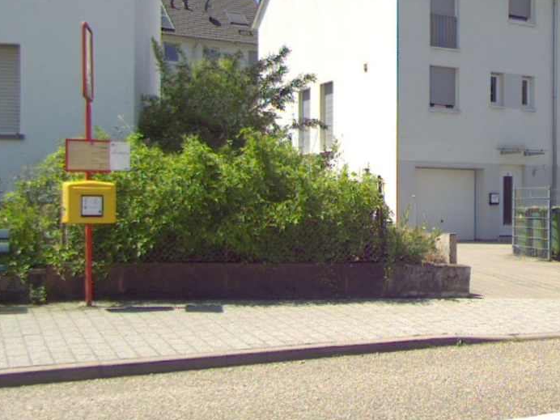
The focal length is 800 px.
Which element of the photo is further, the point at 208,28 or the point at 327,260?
the point at 208,28

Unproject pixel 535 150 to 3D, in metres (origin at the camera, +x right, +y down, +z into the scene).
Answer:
(8.12, -1.83, 24.48)

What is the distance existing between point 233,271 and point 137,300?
1096 millimetres

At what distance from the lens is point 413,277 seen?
389 inches

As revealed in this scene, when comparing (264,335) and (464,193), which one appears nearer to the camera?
(264,335)

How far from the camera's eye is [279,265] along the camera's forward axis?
9.71 m

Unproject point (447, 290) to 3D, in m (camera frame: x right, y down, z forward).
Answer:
(2.14, 1.00, 9.95)

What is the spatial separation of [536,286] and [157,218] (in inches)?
210

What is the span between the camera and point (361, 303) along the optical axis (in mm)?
9402

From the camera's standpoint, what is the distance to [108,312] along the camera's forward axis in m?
8.55

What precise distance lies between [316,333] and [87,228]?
10.8 ft

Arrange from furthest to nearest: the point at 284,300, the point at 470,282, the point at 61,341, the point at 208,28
1. the point at 208,28
2. the point at 470,282
3. the point at 284,300
4. the point at 61,341

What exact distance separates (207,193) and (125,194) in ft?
3.28

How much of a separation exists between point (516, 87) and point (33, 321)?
19508 millimetres

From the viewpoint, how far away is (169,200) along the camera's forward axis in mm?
9491

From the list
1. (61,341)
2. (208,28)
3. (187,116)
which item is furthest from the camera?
(208,28)

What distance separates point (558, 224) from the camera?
50.5ft

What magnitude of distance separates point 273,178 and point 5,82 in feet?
15.4

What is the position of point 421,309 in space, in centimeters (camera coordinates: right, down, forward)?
(161, 108, 892)

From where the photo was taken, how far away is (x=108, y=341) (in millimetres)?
7207

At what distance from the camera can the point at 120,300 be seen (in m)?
9.46

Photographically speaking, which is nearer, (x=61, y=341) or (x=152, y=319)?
(x=61, y=341)

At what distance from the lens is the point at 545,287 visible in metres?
11.0
